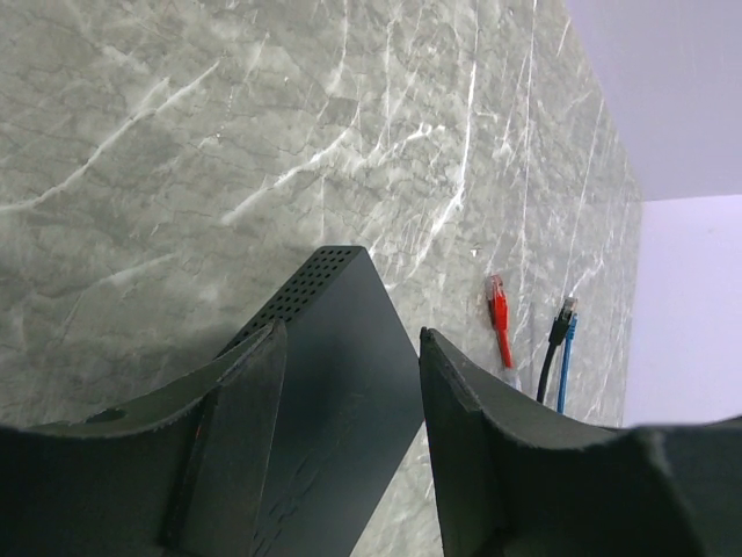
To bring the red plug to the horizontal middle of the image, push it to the left.
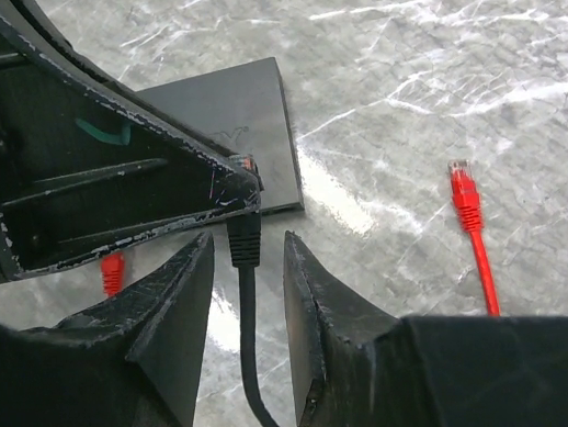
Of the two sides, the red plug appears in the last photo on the right.
